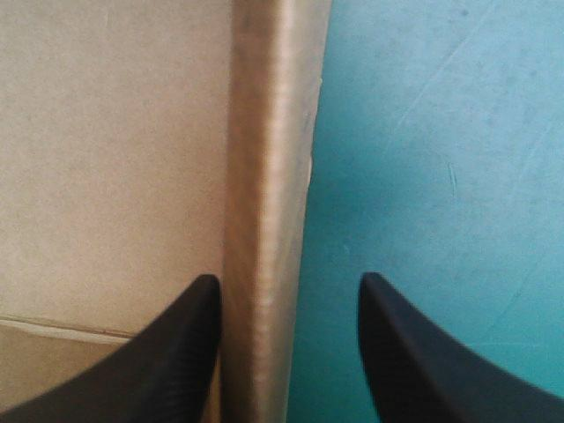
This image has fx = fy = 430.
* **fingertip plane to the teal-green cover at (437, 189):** 5 cm
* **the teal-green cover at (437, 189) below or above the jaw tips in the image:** above
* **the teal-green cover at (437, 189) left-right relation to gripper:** right
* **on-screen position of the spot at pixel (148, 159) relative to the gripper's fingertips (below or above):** above
